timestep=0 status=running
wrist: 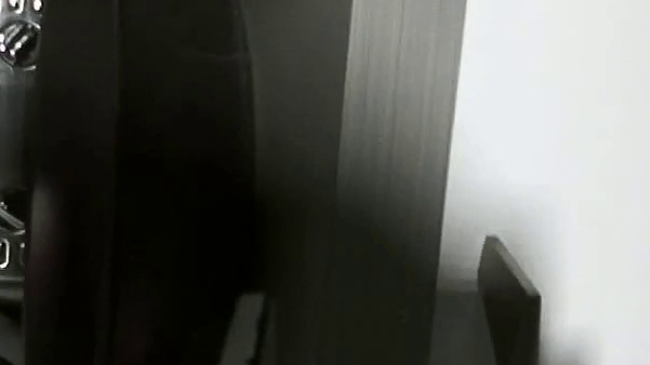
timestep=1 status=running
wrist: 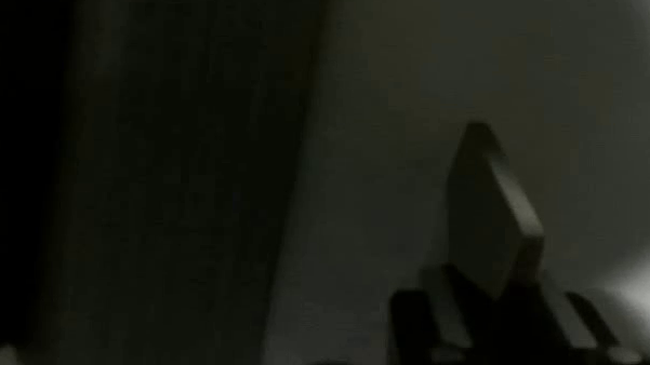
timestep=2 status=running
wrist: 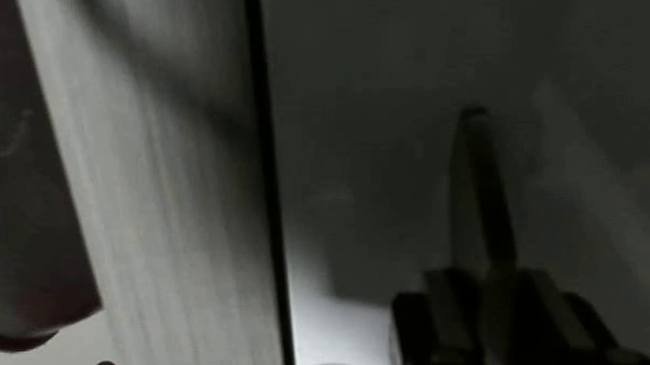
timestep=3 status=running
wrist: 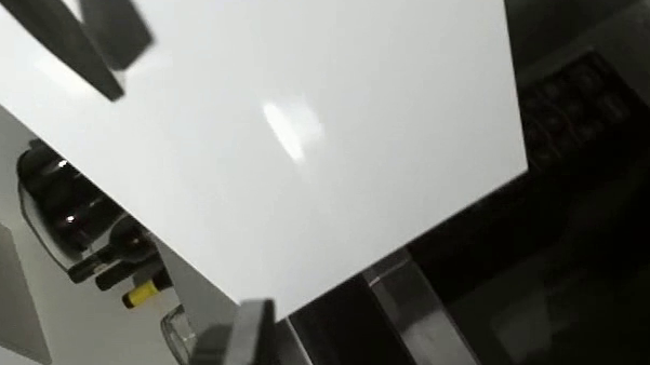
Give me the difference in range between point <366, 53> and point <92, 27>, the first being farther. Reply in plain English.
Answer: 2.7 inches farther.
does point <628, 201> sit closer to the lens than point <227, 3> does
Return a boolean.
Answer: false
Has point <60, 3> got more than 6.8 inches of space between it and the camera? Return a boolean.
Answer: true
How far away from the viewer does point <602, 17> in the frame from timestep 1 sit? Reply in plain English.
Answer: Its depth is about 6.4 inches.
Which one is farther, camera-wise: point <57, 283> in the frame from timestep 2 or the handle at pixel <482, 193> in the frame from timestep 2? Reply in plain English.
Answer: That's point <57, 283> in the frame from timestep 2.
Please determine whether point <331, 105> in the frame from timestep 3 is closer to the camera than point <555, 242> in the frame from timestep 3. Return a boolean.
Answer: true
